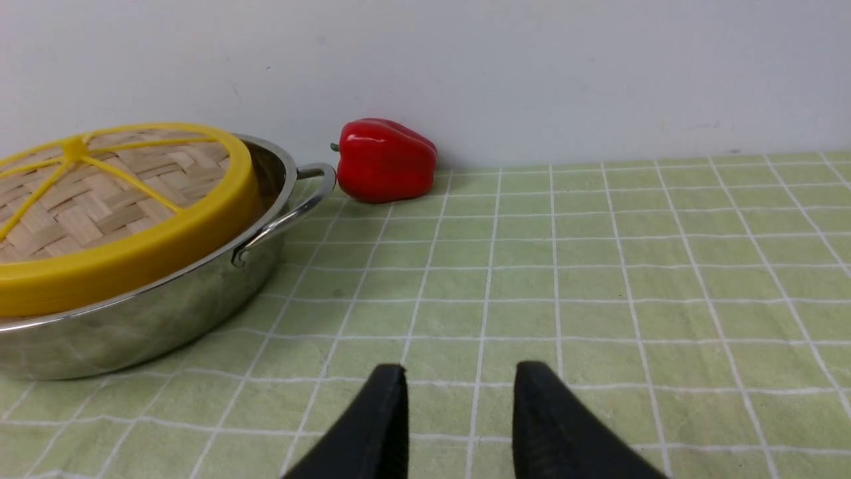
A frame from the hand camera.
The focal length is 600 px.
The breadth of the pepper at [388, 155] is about 0.08 m.
